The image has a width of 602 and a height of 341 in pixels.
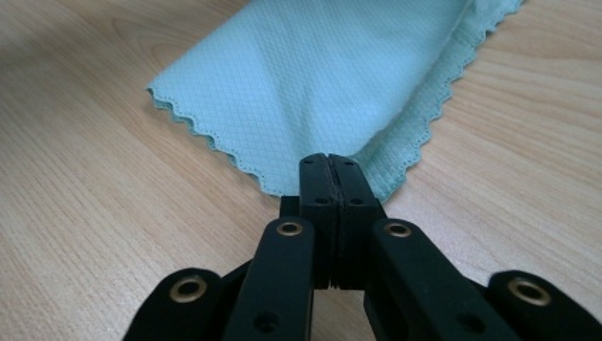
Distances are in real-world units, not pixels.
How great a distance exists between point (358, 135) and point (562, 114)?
9.4 cm

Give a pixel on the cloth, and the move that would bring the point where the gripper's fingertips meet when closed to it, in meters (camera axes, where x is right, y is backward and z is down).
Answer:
(320, 78), offset (0.000, -0.028, -0.048)

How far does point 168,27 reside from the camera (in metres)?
0.188

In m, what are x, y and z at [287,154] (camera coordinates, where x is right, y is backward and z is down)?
(-0.005, -0.108, -0.006)

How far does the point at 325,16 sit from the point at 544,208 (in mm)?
135

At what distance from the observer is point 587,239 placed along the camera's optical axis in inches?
4.08

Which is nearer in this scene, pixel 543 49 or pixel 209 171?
pixel 209 171

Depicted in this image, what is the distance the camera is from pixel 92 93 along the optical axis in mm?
161

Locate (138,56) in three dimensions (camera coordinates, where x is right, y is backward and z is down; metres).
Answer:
(-0.092, -0.175, -0.065)

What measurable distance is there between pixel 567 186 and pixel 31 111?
24.3 cm

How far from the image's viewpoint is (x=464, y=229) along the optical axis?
10.8 cm

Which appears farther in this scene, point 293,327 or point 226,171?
point 226,171

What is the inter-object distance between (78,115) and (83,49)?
57 millimetres

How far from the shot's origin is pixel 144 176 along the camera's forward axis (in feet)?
0.428

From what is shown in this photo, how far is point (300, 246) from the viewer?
0.212ft

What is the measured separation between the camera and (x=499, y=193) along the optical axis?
11.4 centimetres

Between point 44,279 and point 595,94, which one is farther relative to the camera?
point 595,94

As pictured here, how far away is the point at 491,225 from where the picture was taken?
4.26 inches
